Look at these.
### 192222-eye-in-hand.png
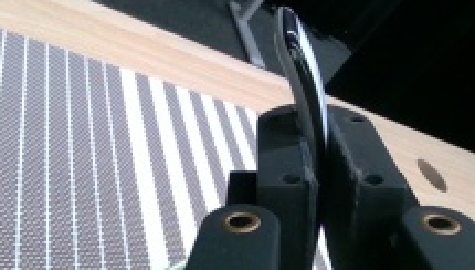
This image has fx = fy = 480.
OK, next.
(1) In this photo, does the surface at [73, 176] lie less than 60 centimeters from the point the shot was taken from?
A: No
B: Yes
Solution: B
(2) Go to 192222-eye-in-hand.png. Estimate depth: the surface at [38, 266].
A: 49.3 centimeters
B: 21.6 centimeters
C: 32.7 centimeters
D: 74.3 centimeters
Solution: B
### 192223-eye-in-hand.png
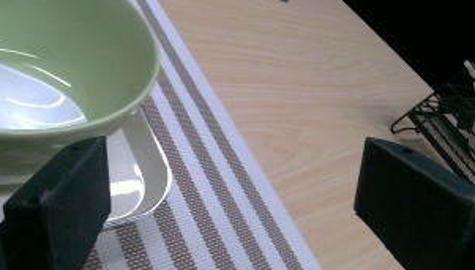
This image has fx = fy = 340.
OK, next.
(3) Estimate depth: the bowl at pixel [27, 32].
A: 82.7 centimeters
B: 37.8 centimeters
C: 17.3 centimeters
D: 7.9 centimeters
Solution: C
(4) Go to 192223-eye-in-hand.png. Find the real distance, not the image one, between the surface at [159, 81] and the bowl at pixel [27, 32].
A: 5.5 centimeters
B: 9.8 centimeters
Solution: B
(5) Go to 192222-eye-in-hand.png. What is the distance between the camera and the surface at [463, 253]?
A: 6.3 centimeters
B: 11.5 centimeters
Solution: A
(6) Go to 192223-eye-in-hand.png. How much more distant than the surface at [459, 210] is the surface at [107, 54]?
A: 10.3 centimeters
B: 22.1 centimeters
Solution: A
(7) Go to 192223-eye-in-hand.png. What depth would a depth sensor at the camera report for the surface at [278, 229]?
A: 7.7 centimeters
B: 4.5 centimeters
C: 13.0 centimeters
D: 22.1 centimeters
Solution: D
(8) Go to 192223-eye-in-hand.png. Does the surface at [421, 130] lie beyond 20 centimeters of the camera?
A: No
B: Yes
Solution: B
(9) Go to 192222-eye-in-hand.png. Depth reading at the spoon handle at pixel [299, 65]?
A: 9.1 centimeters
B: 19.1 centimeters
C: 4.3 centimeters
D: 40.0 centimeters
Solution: A
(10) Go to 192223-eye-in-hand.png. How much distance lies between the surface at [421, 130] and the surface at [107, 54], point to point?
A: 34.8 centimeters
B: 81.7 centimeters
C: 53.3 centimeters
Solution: A
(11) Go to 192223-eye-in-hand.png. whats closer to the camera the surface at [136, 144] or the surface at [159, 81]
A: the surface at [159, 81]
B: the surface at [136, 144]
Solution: B
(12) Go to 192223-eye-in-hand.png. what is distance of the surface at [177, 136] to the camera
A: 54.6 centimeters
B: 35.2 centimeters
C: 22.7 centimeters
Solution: C
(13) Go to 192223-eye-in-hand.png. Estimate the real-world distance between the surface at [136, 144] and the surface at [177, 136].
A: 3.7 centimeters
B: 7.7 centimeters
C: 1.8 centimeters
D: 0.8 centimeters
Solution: A
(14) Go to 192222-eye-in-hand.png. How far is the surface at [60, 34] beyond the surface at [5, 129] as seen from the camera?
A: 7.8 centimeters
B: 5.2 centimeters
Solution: A
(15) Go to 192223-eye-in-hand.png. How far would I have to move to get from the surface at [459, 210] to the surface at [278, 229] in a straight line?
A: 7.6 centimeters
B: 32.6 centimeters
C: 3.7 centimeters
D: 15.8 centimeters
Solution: D
